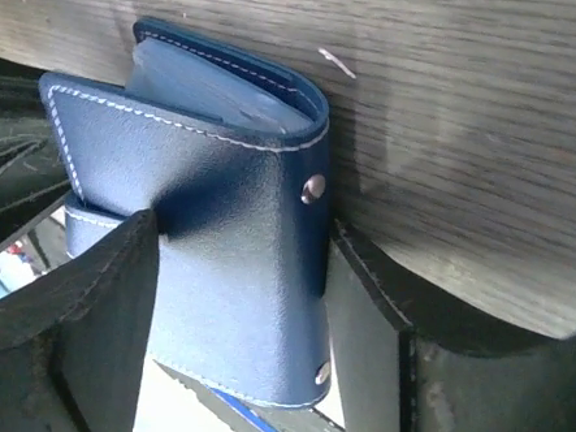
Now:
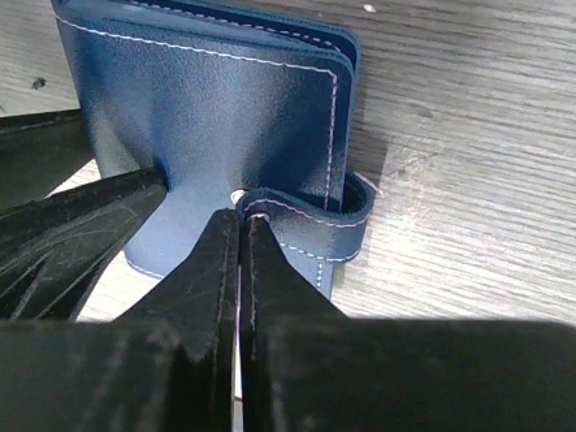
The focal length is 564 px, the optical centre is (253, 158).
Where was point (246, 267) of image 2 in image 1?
on the gripper
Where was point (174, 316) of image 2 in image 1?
on the gripper
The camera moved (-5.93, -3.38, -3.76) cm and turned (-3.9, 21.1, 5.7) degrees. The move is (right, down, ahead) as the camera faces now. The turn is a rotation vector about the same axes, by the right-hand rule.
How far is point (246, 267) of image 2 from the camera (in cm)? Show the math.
Same point in image 1: it moves with the camera, so can't triangulate
Estimated depth ≈ 10.2 cm
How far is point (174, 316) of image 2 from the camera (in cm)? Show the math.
Same point in image 1: it moves with the camera, so can't triangulate
Estimated depth ≈ 7.8 cm
